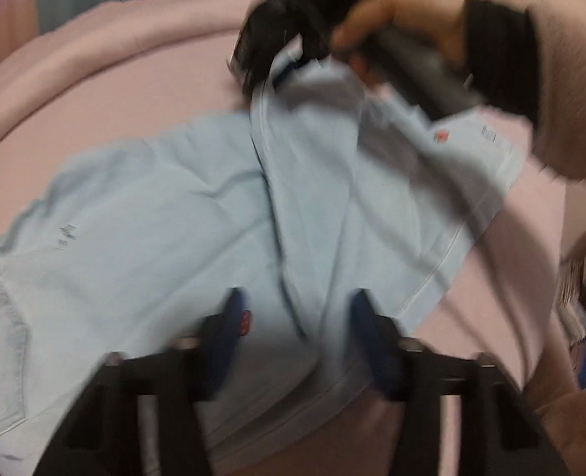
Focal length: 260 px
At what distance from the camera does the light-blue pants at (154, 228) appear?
About 12.8 centimetres.
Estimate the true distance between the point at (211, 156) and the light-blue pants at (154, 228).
About 6.5 centimetres.
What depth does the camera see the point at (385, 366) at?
About 6.9 centimetres.
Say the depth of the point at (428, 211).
About 16.2 centimetres.
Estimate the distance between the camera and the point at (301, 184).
About 15.7 centimetres.
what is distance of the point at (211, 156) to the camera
About 16.5 centimetres.
